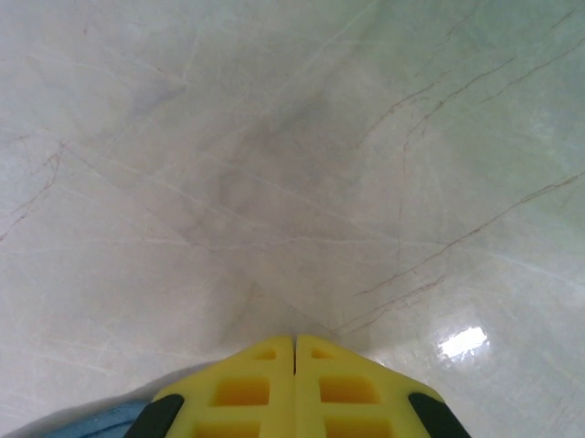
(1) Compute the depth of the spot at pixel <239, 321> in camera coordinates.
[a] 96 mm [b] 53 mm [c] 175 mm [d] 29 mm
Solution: a
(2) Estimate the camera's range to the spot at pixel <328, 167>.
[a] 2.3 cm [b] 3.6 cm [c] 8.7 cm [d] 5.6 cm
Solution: c
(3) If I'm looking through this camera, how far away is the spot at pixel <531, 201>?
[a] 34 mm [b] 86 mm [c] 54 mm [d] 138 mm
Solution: b
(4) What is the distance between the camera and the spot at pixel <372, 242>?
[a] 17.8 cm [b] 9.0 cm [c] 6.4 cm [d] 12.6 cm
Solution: b
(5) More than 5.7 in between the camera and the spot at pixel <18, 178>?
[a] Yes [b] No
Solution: b
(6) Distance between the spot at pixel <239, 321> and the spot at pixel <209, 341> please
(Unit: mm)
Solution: 10 mm
